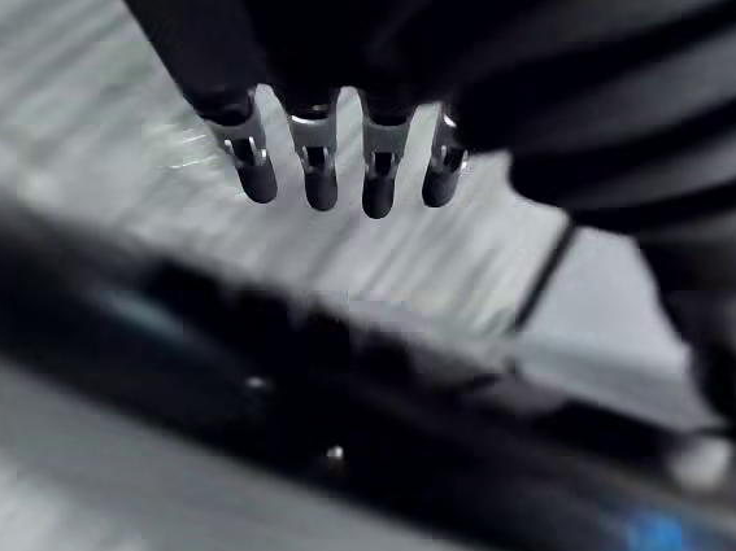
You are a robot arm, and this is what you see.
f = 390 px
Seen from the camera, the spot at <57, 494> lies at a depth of 476 mm.
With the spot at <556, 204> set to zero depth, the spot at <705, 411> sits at 159 mm.
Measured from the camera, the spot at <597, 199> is 69 mm away.
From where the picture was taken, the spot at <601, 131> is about 57 mm away.
